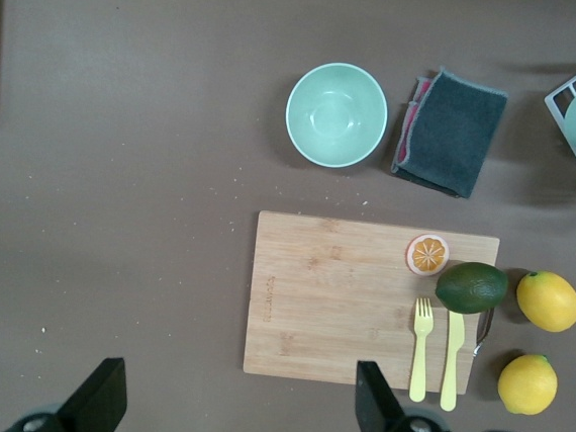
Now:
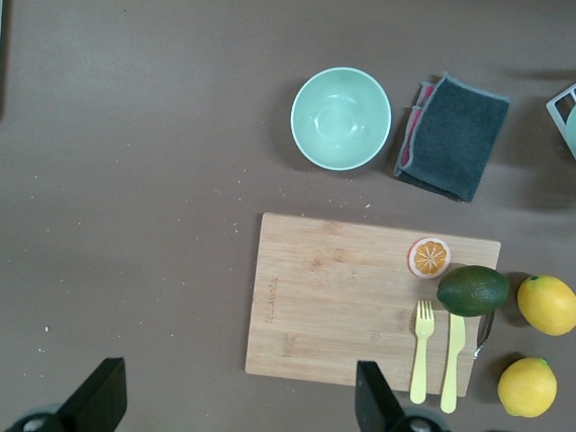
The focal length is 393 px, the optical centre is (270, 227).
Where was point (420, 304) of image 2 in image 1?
[419, 301]
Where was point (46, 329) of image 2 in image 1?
[44, 330]
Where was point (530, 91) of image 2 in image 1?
[528, 85]
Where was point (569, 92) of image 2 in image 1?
[567, 86]
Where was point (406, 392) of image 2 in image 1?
[406, 390]
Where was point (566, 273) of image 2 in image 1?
[566, 269]
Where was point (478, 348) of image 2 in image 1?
[478, 345]
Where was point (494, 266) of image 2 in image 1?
[493, 263]
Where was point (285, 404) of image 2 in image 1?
[284, 403]
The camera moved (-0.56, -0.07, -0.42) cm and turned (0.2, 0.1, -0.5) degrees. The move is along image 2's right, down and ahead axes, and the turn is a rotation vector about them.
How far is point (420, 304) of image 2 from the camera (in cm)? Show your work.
Match in image 1: (419, 301)
Lens distortion: small
Corrected for the turn = (419, 301) rotated by (-0.2, -0.1, 0.5) degrees = (418, 304)
Shift in x = 418 - 420 = -2 px, too small to triangulate
Depth by eye: about 54.0 cm
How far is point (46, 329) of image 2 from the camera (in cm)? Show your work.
Match in image 1: (44, 330)
Lens distortion: small
Corrected for the turn = (44, 330) rotated by (-0.2, -0.1, 0.5) degrees = (42, 330)
Shift in x = 42 - 46 = -4 px, too small to triangulate
Depth by eye: about 57.7 cm
